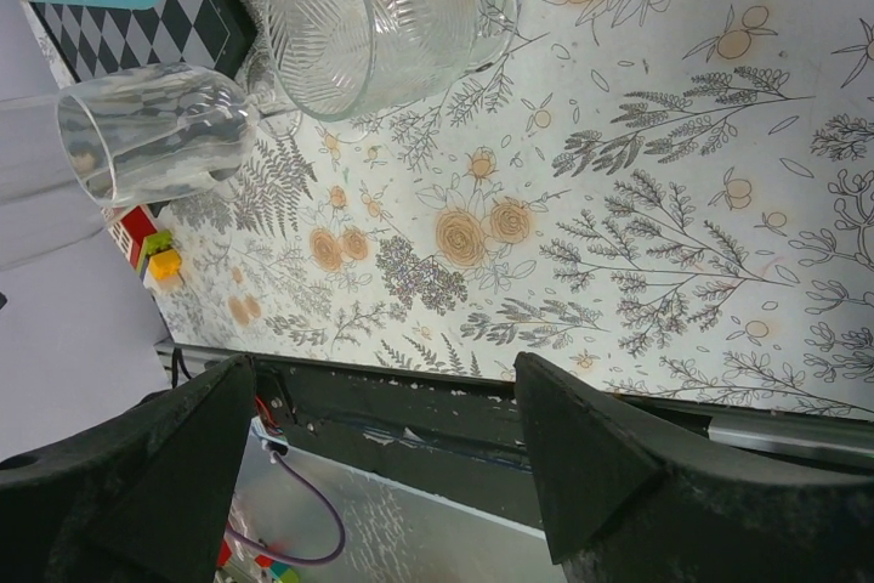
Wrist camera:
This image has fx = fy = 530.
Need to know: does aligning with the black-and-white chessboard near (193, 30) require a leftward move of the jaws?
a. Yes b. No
a
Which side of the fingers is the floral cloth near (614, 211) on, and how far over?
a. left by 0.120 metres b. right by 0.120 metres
b
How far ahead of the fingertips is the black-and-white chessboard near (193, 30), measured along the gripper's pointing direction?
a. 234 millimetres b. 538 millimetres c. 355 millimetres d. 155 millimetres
c
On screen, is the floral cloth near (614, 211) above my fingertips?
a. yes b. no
a
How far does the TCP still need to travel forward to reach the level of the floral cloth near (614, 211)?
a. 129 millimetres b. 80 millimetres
a
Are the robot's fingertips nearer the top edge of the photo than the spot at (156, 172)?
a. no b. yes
a
